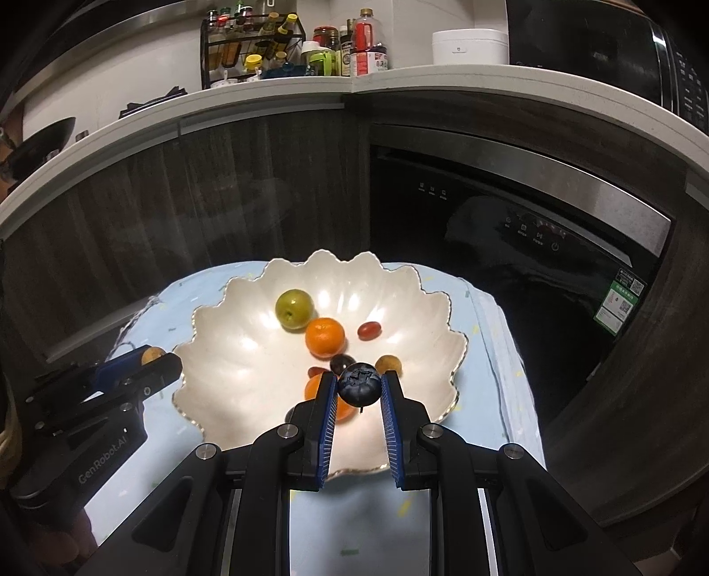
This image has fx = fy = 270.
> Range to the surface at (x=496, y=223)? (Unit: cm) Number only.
37.2
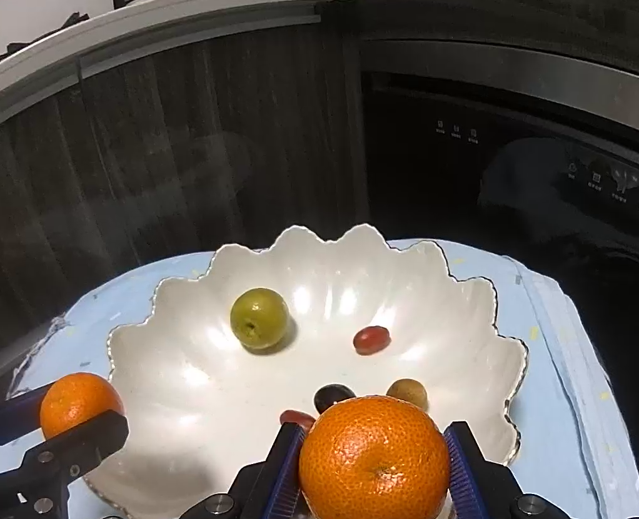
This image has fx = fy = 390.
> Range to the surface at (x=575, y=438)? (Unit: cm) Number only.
19.3
